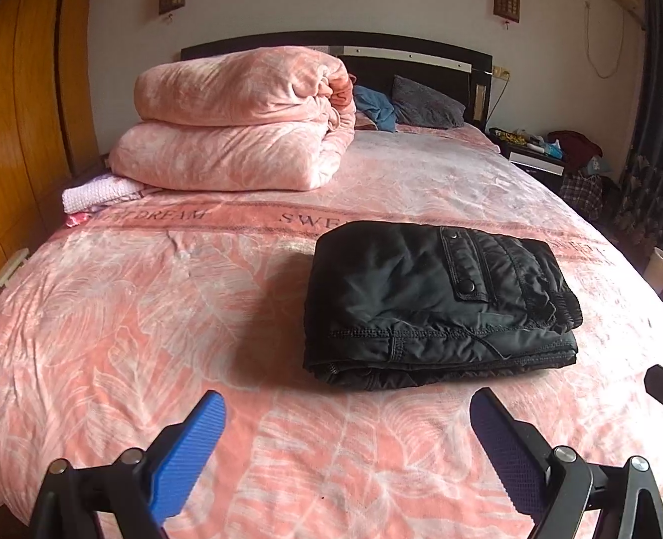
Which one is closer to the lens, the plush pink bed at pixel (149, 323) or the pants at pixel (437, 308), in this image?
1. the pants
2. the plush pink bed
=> 1
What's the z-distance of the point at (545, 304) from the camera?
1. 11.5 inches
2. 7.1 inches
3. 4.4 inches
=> 1
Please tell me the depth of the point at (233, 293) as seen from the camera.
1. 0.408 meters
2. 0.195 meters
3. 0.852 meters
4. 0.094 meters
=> 1
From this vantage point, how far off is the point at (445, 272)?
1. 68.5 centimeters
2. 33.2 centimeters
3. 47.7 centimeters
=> 2
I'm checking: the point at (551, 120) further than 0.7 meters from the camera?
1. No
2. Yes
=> 2
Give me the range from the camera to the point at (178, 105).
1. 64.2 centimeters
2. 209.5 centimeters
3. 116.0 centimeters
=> 1
